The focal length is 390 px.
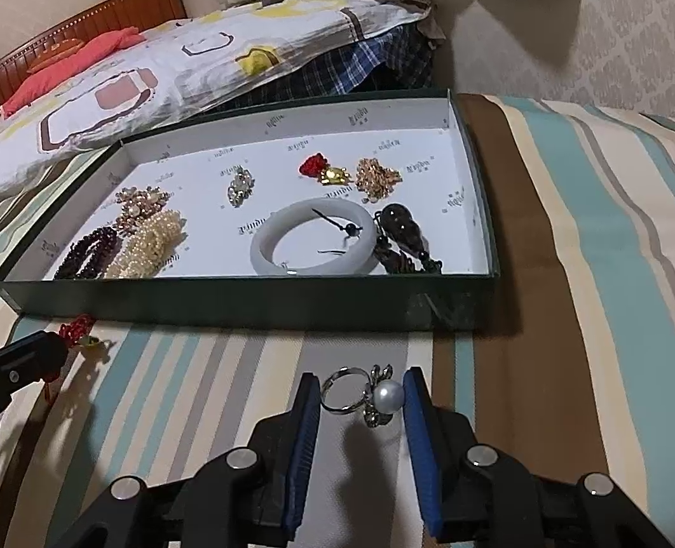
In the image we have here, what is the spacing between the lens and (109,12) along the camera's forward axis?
1776 millimetres

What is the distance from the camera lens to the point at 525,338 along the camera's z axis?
0.150 meters

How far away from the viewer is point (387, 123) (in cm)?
30.6

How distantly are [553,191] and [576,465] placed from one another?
0.173m

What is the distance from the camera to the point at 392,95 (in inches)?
11.39

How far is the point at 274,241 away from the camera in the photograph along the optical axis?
22.2 centimetres

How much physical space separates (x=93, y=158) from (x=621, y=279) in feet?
1.879

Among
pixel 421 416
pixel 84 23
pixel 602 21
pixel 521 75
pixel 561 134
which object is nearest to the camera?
pixel 421 416

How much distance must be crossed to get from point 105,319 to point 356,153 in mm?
211

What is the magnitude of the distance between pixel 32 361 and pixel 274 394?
0.119 m

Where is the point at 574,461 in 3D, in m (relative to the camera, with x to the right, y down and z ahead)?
(0.084, 0.067, 0.108)

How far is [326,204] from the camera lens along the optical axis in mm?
231

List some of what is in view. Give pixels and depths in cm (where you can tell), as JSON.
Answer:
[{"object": "white bangle", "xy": [314, 247]}, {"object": "striped bedspread", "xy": [658, 298], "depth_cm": 14.8}, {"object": "pearl", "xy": [365, 400]}]

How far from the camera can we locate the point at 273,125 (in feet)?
1.059

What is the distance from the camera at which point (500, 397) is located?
0.135m

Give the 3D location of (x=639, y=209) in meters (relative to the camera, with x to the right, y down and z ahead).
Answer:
(0.195, -0.045, 0.195)

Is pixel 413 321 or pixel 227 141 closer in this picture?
pixel 413 321

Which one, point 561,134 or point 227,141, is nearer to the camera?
point 561,134
